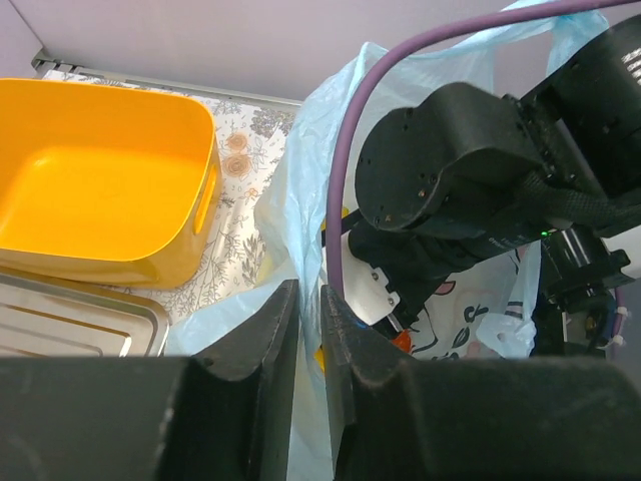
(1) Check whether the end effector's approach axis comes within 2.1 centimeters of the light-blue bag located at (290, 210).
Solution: yes
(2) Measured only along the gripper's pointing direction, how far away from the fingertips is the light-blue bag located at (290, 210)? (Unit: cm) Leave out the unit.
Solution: 4.6
